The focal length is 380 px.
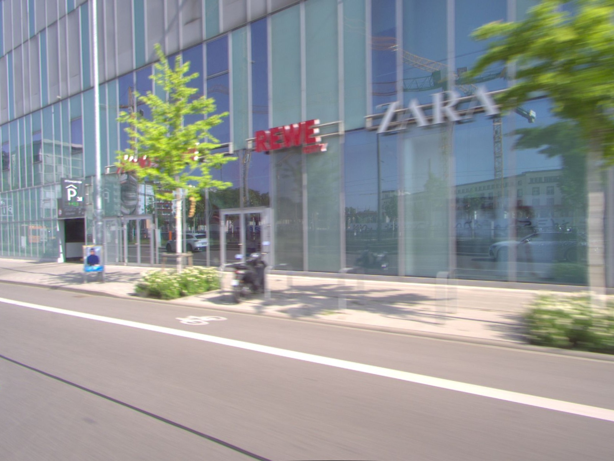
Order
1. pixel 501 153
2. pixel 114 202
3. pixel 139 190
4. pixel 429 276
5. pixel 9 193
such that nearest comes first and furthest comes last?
pixel 501 153, pixel 429 276, pixel 139 190, pixel 114 202, pixel 9 193

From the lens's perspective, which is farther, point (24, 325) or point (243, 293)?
point (243, 293)

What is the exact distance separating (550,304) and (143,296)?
977 cm

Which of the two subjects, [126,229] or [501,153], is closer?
[501,153]

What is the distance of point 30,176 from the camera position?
26.1m

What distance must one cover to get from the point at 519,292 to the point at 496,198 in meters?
2.47

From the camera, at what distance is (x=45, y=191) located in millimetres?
24862

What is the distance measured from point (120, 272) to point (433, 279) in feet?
42.1

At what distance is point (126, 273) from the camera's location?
1600 centimetres

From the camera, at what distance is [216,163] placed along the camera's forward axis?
40.4 feet

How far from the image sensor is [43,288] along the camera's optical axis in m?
13.2

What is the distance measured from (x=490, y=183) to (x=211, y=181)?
8.08 metres

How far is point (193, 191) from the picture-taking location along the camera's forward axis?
1125cm

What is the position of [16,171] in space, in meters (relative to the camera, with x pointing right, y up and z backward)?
(-19.86, 3.88, -27.32)

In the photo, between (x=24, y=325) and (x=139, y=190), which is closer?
(x=24, y=325)

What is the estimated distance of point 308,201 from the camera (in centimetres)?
1301

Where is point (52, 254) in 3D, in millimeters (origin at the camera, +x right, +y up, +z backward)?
(-15661, -1451, -24358)

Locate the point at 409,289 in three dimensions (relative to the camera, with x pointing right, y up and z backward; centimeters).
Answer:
(273, -150, -984)

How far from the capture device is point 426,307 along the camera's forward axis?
7.81 metres

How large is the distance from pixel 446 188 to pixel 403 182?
1.41 meters

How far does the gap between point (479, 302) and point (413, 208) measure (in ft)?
13.5

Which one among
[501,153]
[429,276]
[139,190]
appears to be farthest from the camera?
[139,190]

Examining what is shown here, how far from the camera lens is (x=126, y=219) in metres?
19.5
